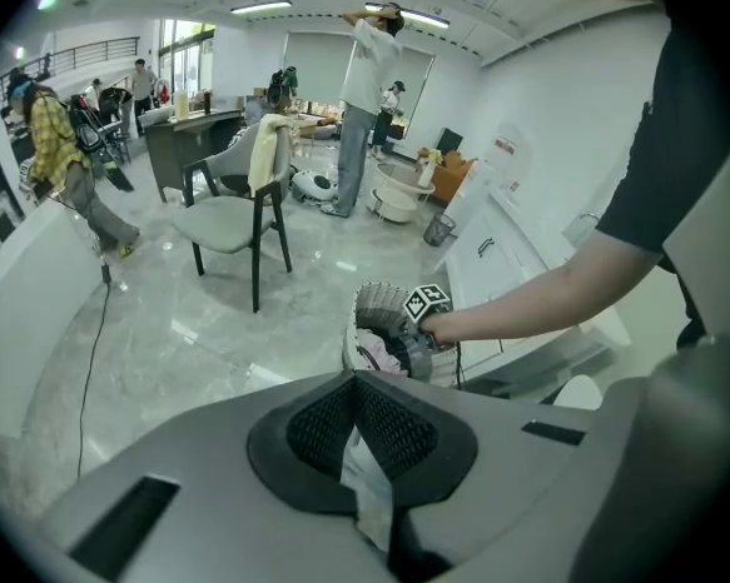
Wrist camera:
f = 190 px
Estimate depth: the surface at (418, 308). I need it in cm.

45.2 cm.

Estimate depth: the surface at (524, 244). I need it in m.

0.737 m.

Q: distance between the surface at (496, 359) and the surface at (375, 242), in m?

1.287 m.

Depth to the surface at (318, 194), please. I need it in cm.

168.0 cm.

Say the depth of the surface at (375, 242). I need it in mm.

1657 mm.

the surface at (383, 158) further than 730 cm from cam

Nope.

